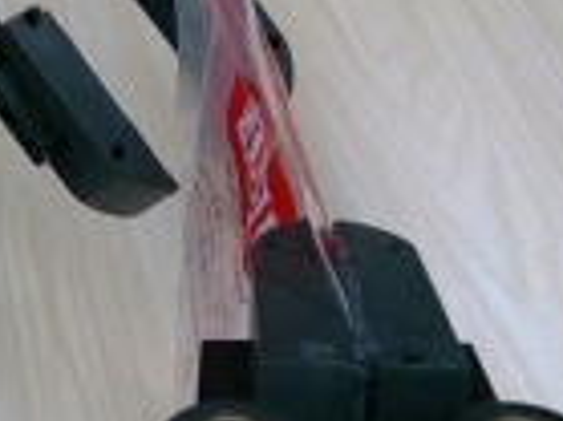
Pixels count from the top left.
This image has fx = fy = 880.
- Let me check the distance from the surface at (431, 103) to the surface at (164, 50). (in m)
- 0.119 m
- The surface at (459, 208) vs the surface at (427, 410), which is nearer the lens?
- the surface at (427, 410)
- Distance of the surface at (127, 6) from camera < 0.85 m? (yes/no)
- yes
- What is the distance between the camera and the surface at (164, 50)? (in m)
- 0.392 m
